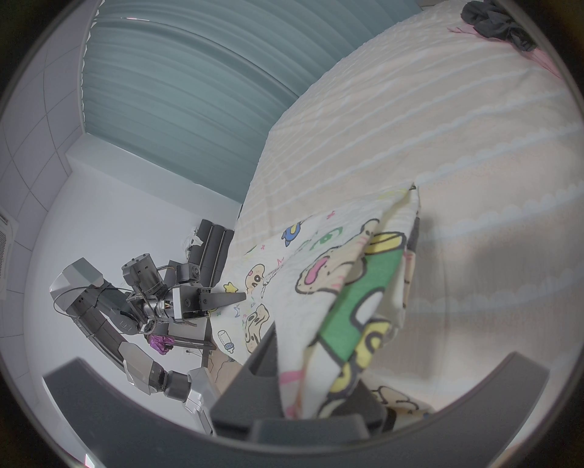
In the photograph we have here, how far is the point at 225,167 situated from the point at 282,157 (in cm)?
148.4

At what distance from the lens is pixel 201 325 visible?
1736 millimetres

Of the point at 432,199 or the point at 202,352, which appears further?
the point at 202,352

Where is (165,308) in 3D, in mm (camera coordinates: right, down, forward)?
(-205, 120, 197)

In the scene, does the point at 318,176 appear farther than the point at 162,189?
No

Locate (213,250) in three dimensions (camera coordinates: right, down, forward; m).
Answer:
(-1.002, 0.201, 1.898)

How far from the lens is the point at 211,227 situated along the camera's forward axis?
1969 millimetres

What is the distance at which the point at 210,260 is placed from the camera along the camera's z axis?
183.6cm

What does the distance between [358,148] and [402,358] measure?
1.114 feet

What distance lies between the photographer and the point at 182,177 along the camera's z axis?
1829mm

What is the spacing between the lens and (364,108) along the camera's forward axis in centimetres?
30.0

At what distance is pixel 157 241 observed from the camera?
5.222 ft

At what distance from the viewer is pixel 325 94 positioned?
52.7 centimetres

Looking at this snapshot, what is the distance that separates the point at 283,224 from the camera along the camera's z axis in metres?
0.397

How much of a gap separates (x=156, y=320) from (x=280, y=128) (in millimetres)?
1084

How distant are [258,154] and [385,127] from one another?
5.376 ft

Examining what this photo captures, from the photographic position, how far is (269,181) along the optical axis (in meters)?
0.620

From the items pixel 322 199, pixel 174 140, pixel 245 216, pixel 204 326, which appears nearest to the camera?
pixel 322 199

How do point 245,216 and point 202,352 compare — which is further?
point 202,352

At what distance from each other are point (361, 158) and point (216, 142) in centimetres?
173.5

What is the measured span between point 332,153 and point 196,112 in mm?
1609

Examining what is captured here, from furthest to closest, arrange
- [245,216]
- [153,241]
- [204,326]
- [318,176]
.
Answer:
[204,326], [153,241], [245,216], [318,176]

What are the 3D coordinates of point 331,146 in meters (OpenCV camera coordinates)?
(0.101, -0.218, 0.353)
